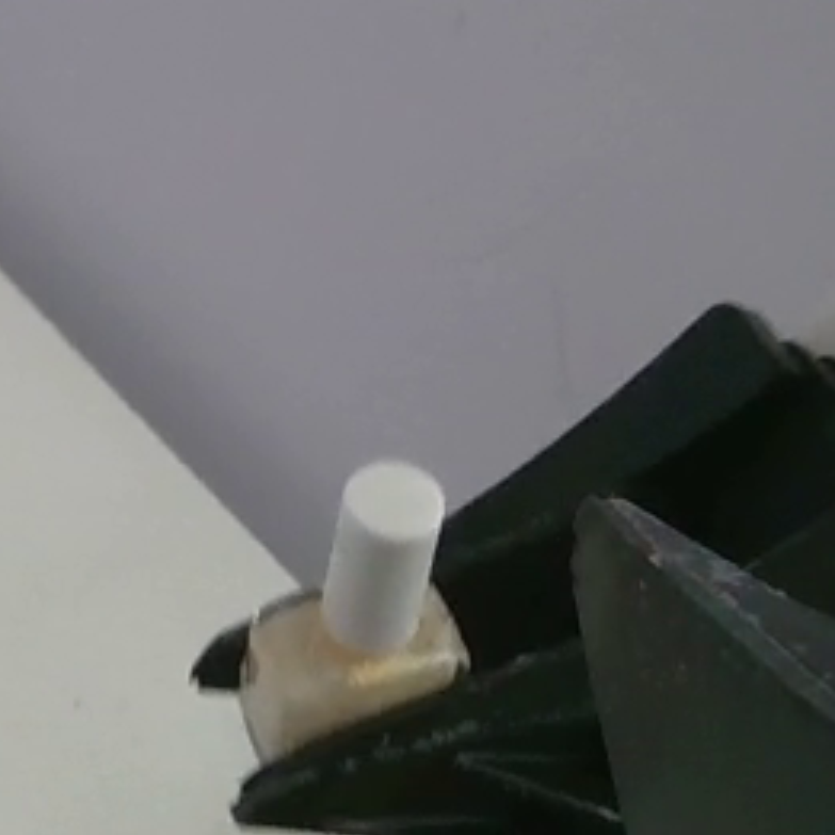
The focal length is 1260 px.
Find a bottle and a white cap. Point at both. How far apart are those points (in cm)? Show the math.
Bottle: pixel (340, 651), depth ≈ 20.5 cm
White cap: pixel (391, 513), depth ≈ 18.7 cm
Offset across the image ≈ 2.5 cm
Depth offset = 20.5 - 18.7 = 1.8 cm
Straight-line distance = √(offset across the image² + depth offset²) = √(2.5² + 1.8²) = 3.1 cm
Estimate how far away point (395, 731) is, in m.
0.209
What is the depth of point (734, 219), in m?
0.713
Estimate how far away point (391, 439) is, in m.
0.840
